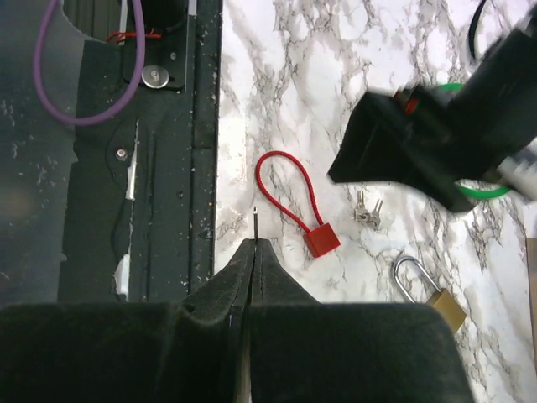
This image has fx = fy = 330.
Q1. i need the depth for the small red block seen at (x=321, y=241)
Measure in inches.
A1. 15.1 in

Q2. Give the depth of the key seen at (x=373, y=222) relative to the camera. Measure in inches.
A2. 16.8 in

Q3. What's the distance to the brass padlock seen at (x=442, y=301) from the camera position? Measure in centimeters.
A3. 41.3 cm

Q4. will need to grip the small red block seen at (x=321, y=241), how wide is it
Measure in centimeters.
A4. 3.4 cm

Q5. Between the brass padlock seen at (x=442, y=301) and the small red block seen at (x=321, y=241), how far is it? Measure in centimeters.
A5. 18.0 cm

